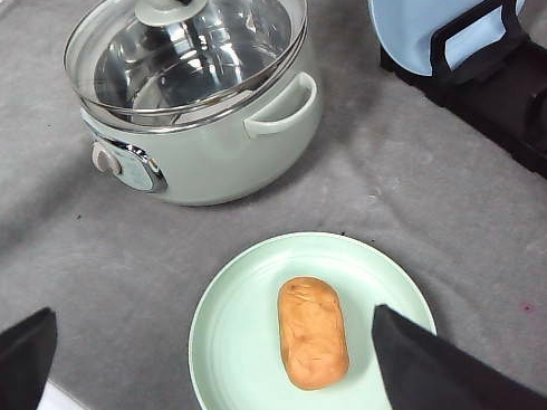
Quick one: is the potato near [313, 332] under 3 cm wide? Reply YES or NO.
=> NO
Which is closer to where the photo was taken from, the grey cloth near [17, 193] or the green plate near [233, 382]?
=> The nearer one is the green plate.
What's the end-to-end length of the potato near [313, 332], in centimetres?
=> Estimated 9.0 cm.
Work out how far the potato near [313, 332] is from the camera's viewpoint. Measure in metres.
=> It's about 0.391 m away.
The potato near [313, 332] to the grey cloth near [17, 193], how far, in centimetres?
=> ~42.0 cm
